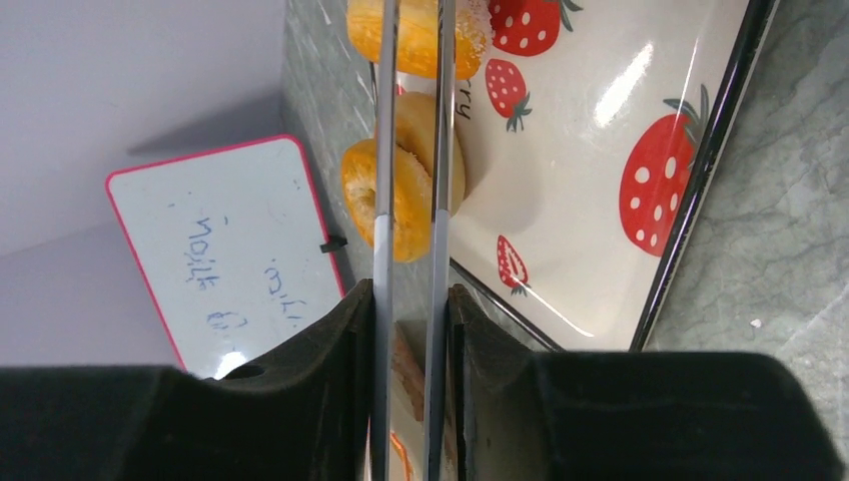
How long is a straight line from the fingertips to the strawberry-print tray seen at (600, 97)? 130 millimeters.
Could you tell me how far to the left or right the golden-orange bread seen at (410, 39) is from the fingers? 5 millimeters left.
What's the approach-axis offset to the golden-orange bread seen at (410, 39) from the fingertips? 130 millimeters.
